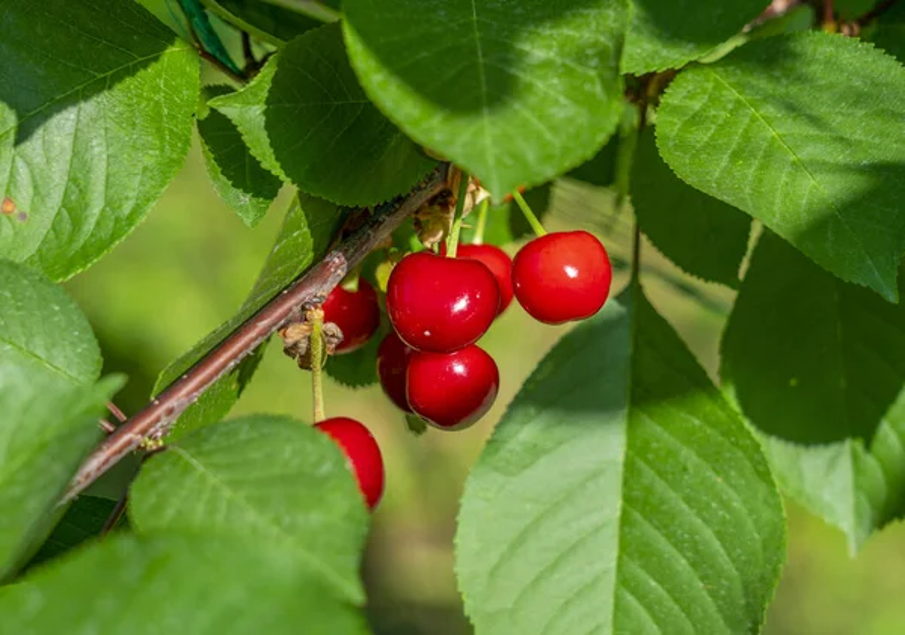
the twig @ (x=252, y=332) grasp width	5 mm.
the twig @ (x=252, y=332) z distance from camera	293 mm.
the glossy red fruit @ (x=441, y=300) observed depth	296 mm.
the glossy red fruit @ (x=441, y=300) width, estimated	21 mm.
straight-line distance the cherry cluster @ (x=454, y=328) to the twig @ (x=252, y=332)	37 mm.
